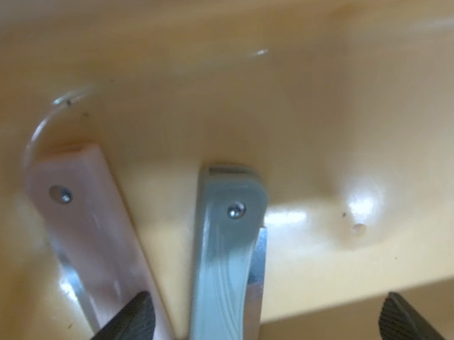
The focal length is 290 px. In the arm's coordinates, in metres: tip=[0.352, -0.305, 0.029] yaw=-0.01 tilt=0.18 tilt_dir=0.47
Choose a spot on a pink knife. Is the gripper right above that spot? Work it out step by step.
Pink knife: pixel (97, 230)
Going straight down, the gripper lands at: (259, 287)
Gap right in the picture ≈ -0.047 m
Gap up in the picture ≈ 0.032 m
Picture right, in the arm's axes = (cos(yaw), sin(yaw)) = (cos(-0.01), sin(-0.01)) = (1.000, -0.010)
Picture up, in the arm's axes = (-sin(yaw), cos(yaw)) = (0.010, 1.000)
Move = gap right × picture right + gap up × picture up = -0.047 × (1.000, -0.010) + 0.032 × (0.010, 1.000) = (-0.047, 0.032) m
Target = tip + move = (0.352, -0.305) + (-0.047, 0.032) = (0.305, -0.273) m
Distance to move = √((-0.047)² + 0.032²) = 0.057 m
Lined up (within 0.02 m)? 0.057 ≥ 0.02, so no
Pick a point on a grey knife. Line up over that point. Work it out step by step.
Grey knife: pixel (222, 279)
Going straight down, the gripper lands at: (259, 287)
Gap right in the picture ≈ -0.013 m
Gap up in the picture ≈ 0.010 m
Picture right, in the arm's axes = (cos(yaw), sin(yaw)) = (cos(-0.01), sin(-0.01)) = (1.000, -0.010)
Picture up, in the arm's axes = (-sin(yaw), cos(yaw)) = (0.010, 1.000)
Move = gap right × picture right + gap up × picture up = -0.013 × (1.000, -0.010) + 0.010 × (0.010, 1.000) = (-0.013, 0.010) m
Target = tip + move = (0.352, -0.305) + (-0.013, 0.010) = (0.339, -0.295) m
Distance to move = √((-0.013)² + 0.010²) = 0.016 m
Already lined up (within 0.02 m)? 0.016 < 0.02, so yes
